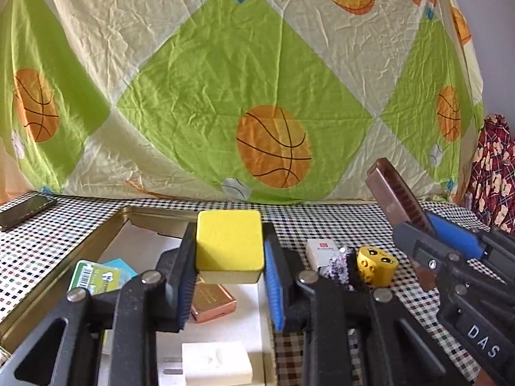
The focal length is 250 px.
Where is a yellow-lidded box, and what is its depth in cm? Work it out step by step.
Pixel: (229, 245)
Endpoints: (196, 247), (263, 247)
Apparent span = 263 - 196 = 67 px
Real span ≈ 2.8 cm
Distance = focal length × real span / apparent span = 250 × 2.8 / 67 = 10.4 cm
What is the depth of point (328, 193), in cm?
50.3
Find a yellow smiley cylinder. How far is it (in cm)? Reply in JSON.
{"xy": [376, 265], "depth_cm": 25.2}
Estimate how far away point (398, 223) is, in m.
0.130
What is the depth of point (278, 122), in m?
0.458
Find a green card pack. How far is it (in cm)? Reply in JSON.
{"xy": [93, 275], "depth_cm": 17.2}
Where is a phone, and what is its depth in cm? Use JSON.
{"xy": [22, 212], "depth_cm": 34.7}
